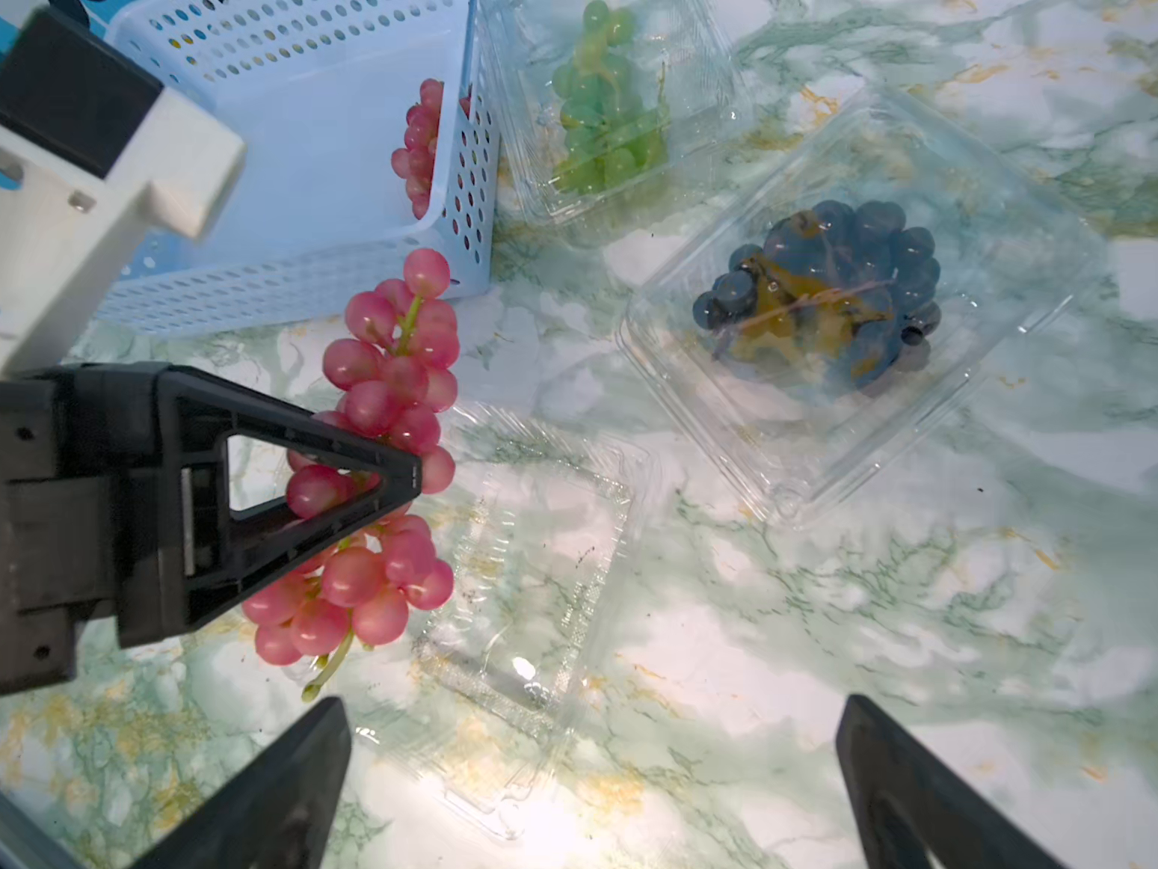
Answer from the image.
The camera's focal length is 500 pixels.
Hit the container at (808, 387) from its left side, as seen in the image: would it move toward the picture's middle?
A: yes
B: no
B: no

To drop the basket at (309, 72) out of the shot soonest, which way should the camera pan, left or right?
A: left
B: right
B: right

